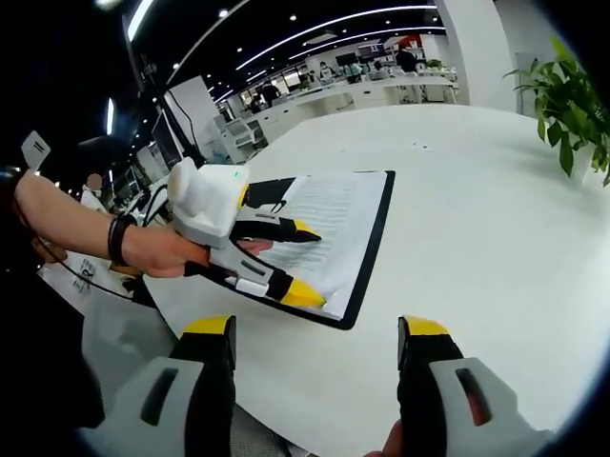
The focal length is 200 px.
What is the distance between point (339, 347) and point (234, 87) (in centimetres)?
621.0

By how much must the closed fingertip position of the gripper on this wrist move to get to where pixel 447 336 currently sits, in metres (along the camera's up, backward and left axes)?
(-0.006, 0.030, -0.083)

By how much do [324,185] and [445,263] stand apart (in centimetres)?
28.1

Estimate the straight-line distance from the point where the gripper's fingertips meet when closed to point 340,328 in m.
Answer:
0.09

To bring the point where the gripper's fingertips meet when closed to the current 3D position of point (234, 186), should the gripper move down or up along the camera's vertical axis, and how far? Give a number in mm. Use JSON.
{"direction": "up", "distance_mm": 102}

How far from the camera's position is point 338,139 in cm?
62.7

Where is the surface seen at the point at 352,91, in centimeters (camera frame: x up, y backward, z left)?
(165.6, -191.3, -46.5)

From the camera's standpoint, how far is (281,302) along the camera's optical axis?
0.653 ft

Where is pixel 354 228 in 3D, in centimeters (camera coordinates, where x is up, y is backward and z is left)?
(0.5, -29.1, -6.1)

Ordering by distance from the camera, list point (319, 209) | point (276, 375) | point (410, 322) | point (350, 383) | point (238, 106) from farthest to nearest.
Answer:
point (238, 106) > point (319, 209) > point (276, 375) > point (350, 383) > point (410, 322)

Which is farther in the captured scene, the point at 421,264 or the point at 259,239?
the point at 259,239

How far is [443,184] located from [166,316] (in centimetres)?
59.0

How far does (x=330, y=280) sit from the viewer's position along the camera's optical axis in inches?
9.29

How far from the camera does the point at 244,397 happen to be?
0.533ft

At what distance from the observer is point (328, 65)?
405.8cm

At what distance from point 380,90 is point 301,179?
209.9cm

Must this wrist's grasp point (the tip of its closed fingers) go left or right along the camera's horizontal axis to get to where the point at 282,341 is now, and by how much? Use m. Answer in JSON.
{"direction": "left", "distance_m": 0.039}

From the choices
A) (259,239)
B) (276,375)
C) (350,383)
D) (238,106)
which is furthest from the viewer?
(238,106)

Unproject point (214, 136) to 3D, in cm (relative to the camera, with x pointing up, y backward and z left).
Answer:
(198.9, -347.4, 202.2)

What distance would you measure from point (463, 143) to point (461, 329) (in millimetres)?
472

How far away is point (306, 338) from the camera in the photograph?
0.665 feet

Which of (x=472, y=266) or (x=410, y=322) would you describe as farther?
(x=472, y=266)

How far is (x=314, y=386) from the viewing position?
15.9 cm

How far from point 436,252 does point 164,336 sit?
484 mm

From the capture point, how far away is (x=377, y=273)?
0.761ft

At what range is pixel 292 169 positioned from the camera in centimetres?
55.4

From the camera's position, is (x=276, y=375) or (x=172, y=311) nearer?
(x=276, y=375)
